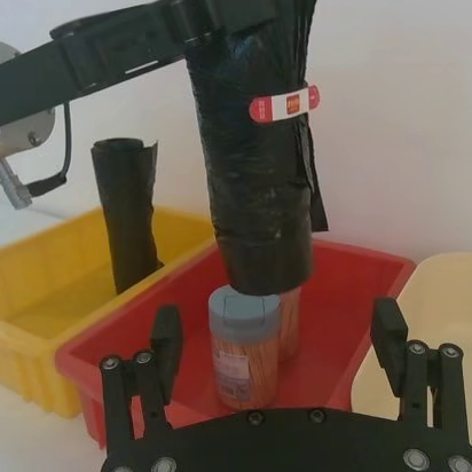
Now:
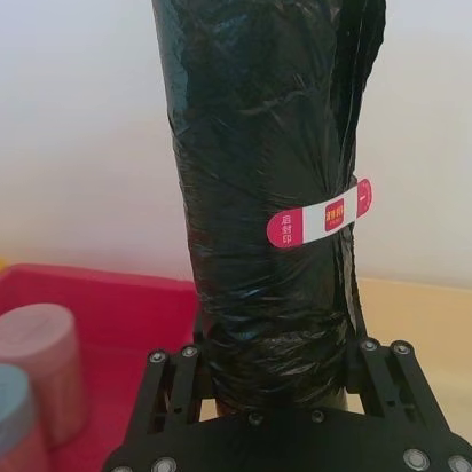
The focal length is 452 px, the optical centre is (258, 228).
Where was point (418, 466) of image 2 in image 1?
on the gripper
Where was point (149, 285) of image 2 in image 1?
[353, 252]
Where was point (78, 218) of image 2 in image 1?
hidden
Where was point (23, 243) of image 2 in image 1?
hidden
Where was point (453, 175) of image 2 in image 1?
out of view
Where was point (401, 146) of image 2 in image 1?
out of view
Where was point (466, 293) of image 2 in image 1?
out of view
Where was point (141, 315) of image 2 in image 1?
[342, 278]
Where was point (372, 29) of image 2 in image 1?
on the gripper
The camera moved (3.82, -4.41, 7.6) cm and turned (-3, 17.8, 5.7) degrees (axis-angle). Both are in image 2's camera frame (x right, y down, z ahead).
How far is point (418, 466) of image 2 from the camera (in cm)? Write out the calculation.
In image 1: it moves with the camera, so can't triangulate
Depth: about 10.0 cm
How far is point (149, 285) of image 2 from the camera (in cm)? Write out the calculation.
In image 1: (353, 252)
Lens distortion: small
Without the rotation = (353, 252) rotated by (3, -17.8, -5.7) degrees = (212, 226)
Disparity in x = 212 - 149 = 63 px
Pixels from centre = 212 - 258 = -46 px
Depth = (focal length * move right - pixels from centre * move ahead) / disparity = (452 * 3.82 - (-46) * 7.6) / 63 = (1726.64 - (-349.6)) / 63 = 2076.24 / 63 = 33.0 cm
